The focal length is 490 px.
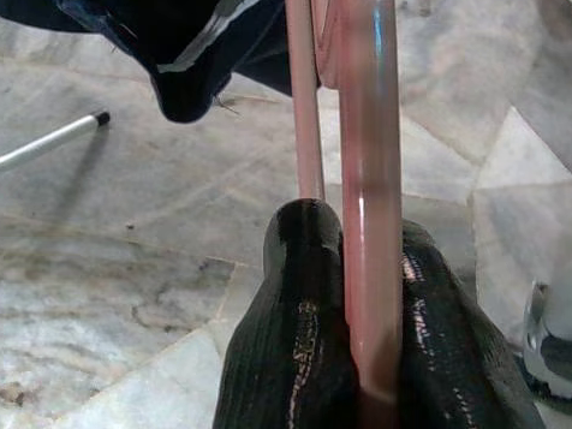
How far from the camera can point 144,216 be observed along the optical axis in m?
0.832

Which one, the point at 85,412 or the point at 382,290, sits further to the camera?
the point at 85,412

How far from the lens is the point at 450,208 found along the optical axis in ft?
2.609

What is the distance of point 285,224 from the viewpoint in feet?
0.276

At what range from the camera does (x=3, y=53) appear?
1.001m

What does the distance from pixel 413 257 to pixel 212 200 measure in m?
0.776

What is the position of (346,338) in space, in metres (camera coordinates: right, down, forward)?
(0.008, 0.015, 0.061)

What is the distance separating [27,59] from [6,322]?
1.722 feet

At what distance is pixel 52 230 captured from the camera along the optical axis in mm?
838

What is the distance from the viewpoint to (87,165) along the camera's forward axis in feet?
2.890

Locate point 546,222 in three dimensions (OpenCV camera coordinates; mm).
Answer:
(430, 14, 778)

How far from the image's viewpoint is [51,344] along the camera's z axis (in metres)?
0.760

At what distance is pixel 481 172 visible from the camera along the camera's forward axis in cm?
81.9

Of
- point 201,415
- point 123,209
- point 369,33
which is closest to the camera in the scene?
point 369,33

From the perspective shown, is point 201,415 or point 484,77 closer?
point 201,415

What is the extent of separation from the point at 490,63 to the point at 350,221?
3.203 ft

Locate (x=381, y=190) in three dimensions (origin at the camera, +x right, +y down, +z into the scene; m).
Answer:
(0.012, -0.003, 0.060)

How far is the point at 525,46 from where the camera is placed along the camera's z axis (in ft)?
3.012

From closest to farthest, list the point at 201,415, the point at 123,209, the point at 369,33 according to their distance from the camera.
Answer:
1. the point at 369,33
2. the point at 201,415
3. the point at 123,209

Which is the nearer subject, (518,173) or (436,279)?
(436,279)

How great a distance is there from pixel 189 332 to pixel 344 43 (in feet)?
2.388

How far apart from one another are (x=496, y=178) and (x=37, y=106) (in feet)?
2.789

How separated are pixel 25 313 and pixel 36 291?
35 millimetres
